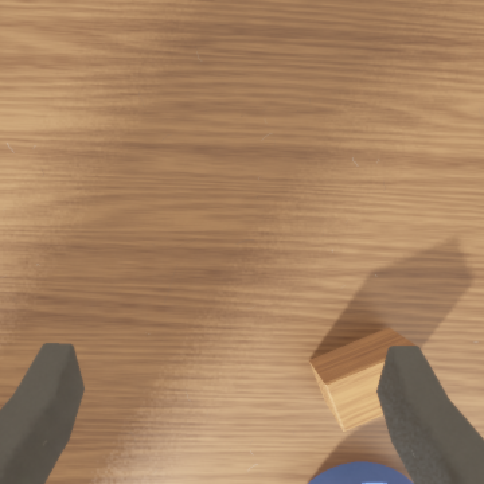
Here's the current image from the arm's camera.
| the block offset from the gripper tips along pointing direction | 9.4 cm. |
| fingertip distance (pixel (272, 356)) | 19.2 cm. |
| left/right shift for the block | 6.9 cm right. |
